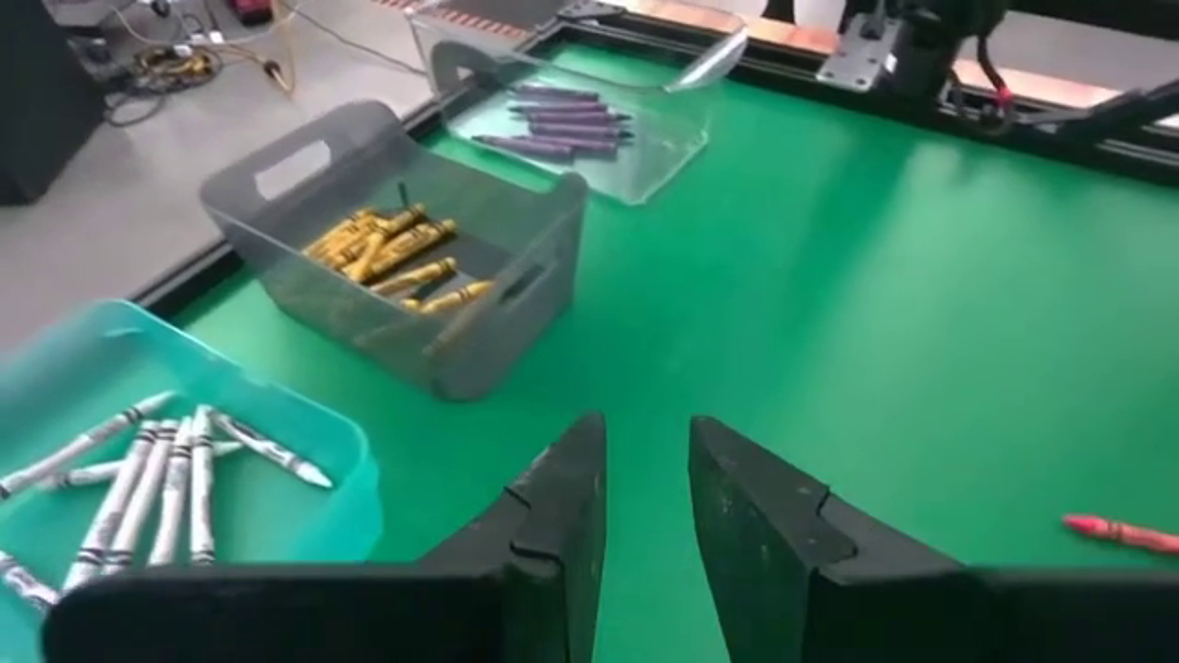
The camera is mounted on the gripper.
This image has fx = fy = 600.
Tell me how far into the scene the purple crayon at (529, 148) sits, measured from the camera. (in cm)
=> 50.5 cm
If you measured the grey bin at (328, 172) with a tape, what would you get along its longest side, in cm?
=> 21.9 cm
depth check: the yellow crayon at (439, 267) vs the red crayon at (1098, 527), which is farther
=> the yellow crayon
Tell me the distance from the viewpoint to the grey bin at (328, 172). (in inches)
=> 16.1 in
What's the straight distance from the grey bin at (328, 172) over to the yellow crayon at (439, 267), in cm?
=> 10.6 cm
